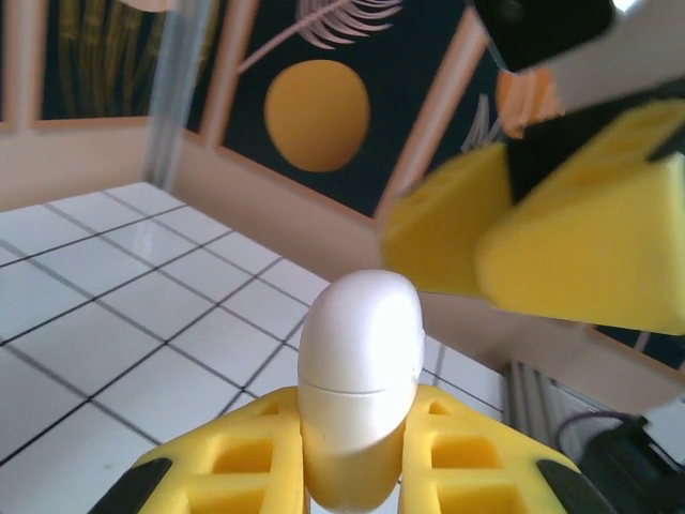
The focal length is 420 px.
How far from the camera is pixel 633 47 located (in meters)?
0.129

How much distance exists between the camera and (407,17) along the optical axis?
23.79 inches

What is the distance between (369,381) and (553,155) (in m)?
0.120

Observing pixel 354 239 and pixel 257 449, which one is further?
pixel 354 239

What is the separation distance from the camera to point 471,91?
61.1cm

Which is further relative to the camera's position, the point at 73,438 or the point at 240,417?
the point at 73,438

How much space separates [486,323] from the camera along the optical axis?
0.717m

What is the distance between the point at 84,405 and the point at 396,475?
1.236 feet

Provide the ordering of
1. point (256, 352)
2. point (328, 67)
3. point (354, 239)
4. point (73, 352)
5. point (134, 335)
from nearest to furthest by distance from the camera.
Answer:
point (73, 352), point (134, 335), point (256, 352), point (328, 67), point (354, 239)

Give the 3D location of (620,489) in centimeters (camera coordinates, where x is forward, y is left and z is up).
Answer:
(35.8, -23.9, -19.7)

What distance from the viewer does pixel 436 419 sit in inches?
2.97

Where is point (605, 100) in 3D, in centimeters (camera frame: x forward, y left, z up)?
(13.8, -8.7, 5.2)

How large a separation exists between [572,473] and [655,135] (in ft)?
0.238

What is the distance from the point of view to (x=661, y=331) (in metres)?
0.082

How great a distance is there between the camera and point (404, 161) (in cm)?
67.3

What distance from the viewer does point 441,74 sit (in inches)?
24.26

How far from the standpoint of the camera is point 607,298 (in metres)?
0.083

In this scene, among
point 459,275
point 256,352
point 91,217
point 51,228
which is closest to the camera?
point 459,275

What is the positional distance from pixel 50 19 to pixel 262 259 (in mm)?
407

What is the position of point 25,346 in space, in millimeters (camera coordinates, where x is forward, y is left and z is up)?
(390, 294, -81)

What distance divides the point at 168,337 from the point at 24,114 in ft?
1.131

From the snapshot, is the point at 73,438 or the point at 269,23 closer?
the point at 73,438

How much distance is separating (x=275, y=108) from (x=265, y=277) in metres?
0.287
